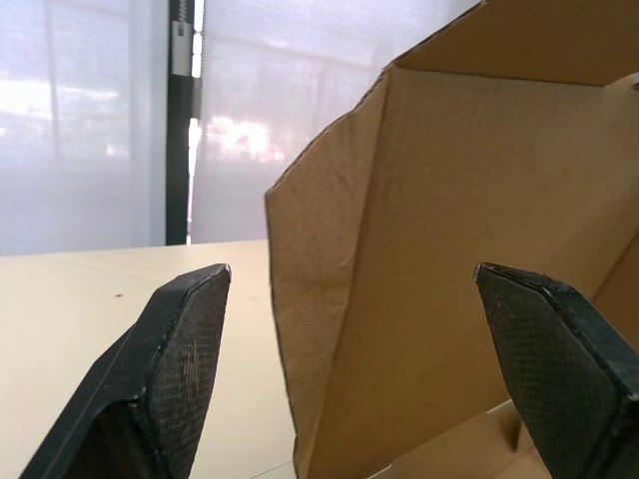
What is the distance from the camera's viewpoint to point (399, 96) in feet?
0.33

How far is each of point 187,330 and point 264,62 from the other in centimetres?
72.5

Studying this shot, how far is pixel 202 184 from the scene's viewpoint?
722 millimetres

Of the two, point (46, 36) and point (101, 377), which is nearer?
point (101, 377)

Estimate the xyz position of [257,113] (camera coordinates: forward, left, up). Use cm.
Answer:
(73.2, 11.7, 24.1)

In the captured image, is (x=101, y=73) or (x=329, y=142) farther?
(x=101, y=73)

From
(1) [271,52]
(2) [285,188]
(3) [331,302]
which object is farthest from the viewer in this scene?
(1) [271,52]

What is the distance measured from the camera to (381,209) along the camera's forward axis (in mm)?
113

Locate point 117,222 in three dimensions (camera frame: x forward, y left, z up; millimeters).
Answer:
(668, 345, 36)

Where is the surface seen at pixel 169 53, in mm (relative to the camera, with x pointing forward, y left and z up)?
(617, 239, 300)

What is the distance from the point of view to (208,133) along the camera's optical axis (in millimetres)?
696

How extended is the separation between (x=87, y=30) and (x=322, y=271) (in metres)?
0.64

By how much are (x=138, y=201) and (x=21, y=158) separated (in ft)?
0.56

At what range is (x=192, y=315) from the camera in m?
0.07

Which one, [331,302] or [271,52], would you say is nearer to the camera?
[331,302]

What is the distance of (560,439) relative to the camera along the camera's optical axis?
0.230 ft

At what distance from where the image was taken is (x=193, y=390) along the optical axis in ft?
0.24

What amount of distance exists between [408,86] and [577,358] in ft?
0.24

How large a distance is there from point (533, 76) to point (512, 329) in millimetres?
88

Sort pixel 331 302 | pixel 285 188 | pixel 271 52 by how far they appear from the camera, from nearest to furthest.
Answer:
pixel 285 188 → pixel 331 302 → pixel 271 52

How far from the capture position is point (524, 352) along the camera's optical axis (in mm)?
81

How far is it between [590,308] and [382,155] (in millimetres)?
59

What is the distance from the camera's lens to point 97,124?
0.60 metres
